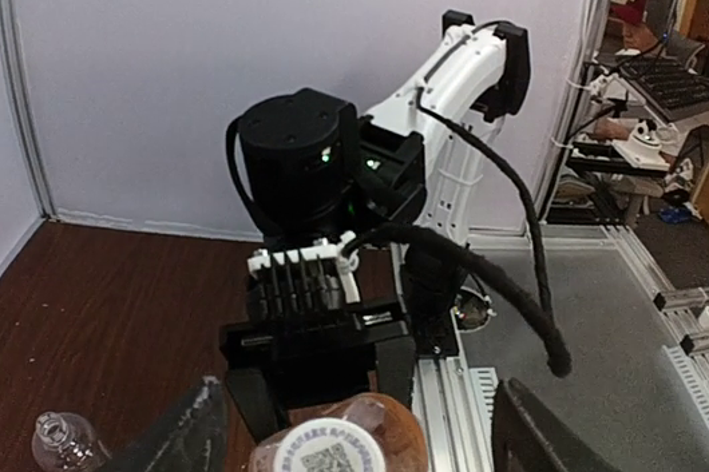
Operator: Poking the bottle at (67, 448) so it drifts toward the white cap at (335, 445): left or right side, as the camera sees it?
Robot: Left.
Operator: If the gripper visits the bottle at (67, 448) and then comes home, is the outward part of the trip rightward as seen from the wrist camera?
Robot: No.
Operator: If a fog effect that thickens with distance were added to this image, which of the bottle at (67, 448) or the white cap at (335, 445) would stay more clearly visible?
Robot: The white cap.
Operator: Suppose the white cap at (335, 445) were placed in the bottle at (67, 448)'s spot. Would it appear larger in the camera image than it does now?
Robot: No.
